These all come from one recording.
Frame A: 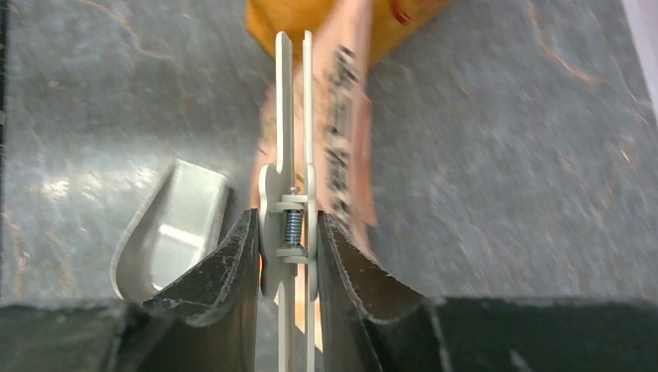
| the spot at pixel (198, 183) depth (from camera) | 39.7 centimeters. |
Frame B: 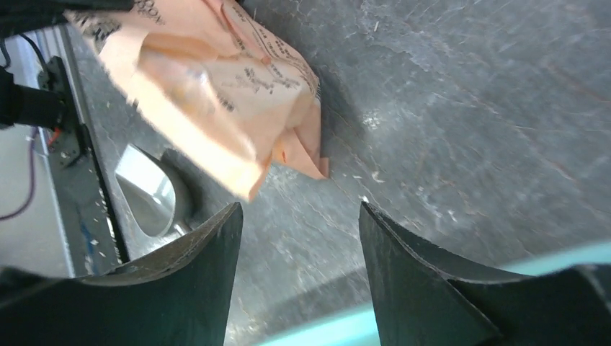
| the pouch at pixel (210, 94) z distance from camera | 17.4 centimeters. |
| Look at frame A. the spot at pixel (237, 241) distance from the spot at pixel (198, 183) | 30.2 centimeters. |
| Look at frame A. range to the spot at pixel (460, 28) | 49.5 centimeters. |
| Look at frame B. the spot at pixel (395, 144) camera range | 28.7 centimeters. |
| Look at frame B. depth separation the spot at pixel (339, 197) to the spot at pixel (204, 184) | 7.9 centimeters. |
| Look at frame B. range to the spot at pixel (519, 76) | 24.6 centimeters. |
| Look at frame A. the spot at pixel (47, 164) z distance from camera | 40.3 centimeters. |
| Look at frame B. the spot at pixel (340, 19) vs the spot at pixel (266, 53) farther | The spot at pixel (340, 19). |
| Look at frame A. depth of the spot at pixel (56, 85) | 41.8 centimeters. |
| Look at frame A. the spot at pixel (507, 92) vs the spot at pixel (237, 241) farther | The spot at pixel (507, 92). |
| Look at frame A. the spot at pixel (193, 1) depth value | 45.6 centimeters. |
